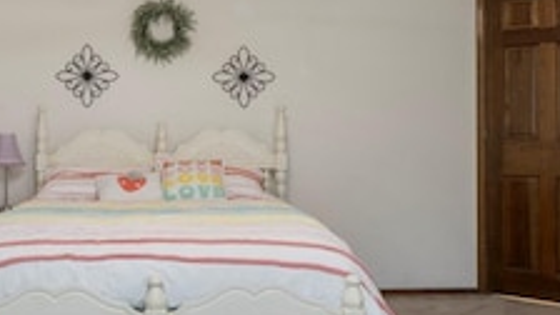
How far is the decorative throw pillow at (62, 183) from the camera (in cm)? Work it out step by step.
Edges: (35, 196), (96, 196)
Actual size ≈ 36.1 cm
Size in pixels = 96 - 35 = 61 px
Focal length ≈ 760 px
Depth = focal length × actual size / size in pixels = 760 × 36.1 / 61 = 449.8 cm
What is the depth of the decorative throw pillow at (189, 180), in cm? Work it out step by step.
Edges: (160, 180), (224, 180)
Actual size ≈ 36.5 cm
Size in pixels = 224 - 160 = 64 px
Depth = focal length × actual size / size in pixels = 760 × 36.5 / 64 = 433.4 cm
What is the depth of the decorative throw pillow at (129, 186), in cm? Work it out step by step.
Edges: (96, 188), (161, 188)
Actual size ≈ 37.3 cm
Size in pixels = 161 - 96 = 65 px
Depth = focal length × actual size / size in pixels = 760 × 37.3 / 65 = 436.1 cm
